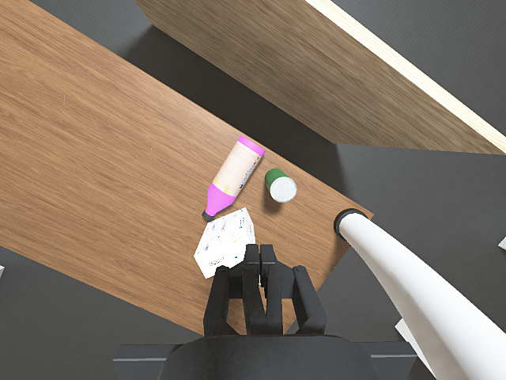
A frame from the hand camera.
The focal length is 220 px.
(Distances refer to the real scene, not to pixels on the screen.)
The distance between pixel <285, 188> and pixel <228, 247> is 15.7 centimeters.
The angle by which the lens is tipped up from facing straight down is 14 degrees.
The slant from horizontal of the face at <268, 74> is 90 degrees.
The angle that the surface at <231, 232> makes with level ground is 90 degrees.
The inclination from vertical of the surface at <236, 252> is 90 degrees.
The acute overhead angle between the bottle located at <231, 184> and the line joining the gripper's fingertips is 59 degrees.
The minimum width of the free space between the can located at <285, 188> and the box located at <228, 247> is 8.1 centimeters.
